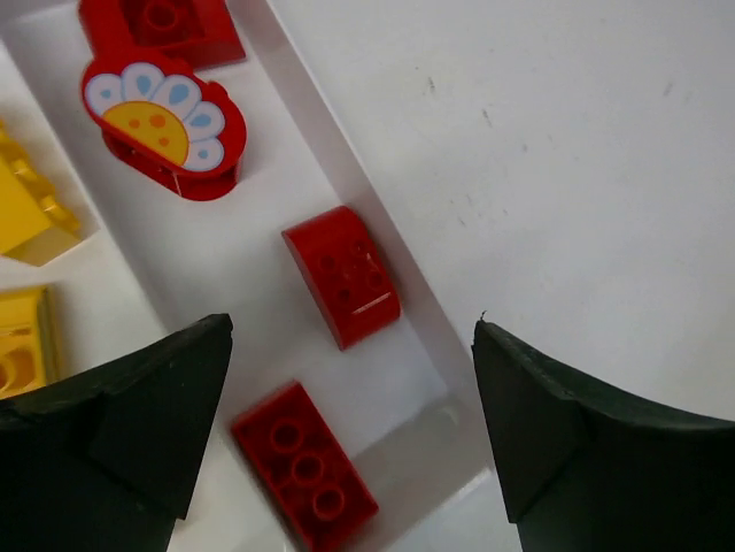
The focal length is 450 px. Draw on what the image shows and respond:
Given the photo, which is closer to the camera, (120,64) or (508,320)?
(120,64)

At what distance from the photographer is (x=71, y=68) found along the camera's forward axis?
0.625ft

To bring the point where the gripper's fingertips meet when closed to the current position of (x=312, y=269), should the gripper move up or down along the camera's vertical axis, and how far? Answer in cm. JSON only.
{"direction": "up", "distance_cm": 2.1}

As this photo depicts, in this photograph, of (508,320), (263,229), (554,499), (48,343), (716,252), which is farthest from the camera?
(716,252)

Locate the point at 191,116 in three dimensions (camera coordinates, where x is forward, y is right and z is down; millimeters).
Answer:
(176, -69, -64)

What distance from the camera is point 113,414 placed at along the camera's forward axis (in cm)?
8.4

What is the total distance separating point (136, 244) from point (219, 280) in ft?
0.123

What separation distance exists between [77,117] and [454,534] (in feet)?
0.841

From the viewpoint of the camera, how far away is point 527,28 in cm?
27.4

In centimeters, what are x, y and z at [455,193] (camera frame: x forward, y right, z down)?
(24.5, 4.8, -4.7)

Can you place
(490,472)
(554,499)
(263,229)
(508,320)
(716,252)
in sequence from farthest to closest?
(716,252) → (508,320) → (263,229) → (490,472) → (554,499)

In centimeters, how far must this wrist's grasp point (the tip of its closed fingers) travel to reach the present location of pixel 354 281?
5.3

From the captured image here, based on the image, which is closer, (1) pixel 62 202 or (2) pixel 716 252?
(1) pixel 62 202

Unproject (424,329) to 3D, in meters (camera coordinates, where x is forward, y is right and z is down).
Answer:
(0.217, 0.027, 0.024)

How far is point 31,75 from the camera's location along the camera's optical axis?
182 millimetres

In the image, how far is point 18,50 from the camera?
0.594ft

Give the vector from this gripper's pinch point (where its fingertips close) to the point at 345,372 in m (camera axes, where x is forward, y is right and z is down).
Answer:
(0.063, -0.004, 0.026)

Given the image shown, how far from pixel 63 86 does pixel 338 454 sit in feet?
0.630

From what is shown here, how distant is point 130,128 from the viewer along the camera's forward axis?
169 millimetres

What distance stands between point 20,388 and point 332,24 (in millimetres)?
217

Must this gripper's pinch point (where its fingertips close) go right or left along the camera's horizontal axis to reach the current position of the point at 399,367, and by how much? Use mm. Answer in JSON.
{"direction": "right", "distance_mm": 21}

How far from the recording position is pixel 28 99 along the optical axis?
17.7 centimetres

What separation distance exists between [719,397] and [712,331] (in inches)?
1.61

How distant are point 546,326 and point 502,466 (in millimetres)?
150

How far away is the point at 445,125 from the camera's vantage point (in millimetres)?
248

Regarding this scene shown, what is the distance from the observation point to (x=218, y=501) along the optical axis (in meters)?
0.188

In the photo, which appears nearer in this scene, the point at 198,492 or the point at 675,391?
the point at 198,492
